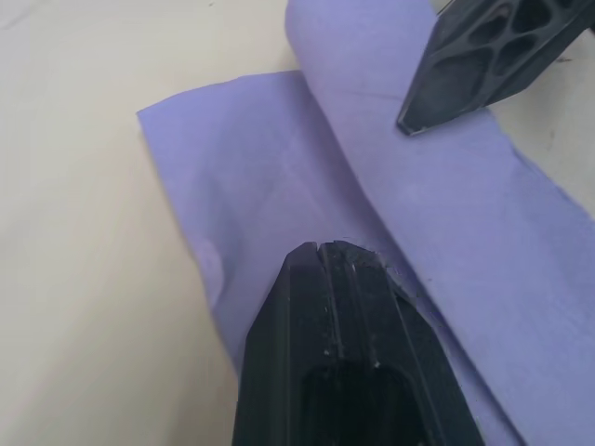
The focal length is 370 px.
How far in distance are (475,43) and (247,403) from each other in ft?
0.312

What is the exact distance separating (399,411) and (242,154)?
0.078 m

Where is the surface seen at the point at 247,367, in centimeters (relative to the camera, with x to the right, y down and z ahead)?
(-0.9, 2.5, 6.2)

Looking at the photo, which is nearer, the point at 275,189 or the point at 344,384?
the point at 344,384

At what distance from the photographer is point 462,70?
0.090 m

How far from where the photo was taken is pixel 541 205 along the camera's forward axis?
0.313ft

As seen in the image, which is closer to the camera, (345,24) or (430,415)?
(430,415)

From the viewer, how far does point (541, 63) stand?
0.095m

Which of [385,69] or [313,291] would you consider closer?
[313,291]

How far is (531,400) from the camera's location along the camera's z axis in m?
0.077

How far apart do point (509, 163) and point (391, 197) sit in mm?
35

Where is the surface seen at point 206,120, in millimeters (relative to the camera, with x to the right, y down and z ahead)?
(-28, -31, 111)

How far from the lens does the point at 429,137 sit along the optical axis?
3.89 inches

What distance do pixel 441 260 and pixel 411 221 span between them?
12 millimetres

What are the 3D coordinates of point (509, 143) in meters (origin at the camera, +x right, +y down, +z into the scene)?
(0.060, -0.022, 0.103)

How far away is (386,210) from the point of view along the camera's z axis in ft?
0.301

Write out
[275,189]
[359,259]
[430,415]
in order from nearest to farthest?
[430,415]
[359,259]
[275,189]

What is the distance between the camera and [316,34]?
0.348 ft

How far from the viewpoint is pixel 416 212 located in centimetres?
9.1

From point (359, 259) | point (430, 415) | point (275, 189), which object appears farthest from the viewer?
point (275, 189)

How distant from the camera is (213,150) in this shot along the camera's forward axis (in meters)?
0.106
